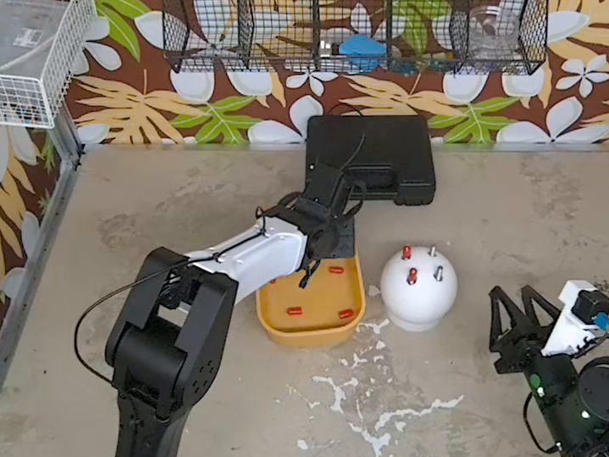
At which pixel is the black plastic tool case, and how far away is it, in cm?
(345, 155), 115.8 cm
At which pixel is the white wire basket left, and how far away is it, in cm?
(19, 58), 83.4 cm
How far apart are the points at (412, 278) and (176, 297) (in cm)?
39.8
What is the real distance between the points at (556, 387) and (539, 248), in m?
0.426
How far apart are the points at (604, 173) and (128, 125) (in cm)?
94.6
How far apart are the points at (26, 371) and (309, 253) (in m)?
0.502
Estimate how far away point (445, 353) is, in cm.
95.2
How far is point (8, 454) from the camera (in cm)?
86.3
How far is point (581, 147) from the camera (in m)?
1.267
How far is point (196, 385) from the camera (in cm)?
56.6
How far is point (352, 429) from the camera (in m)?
0.883
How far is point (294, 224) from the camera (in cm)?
74.4
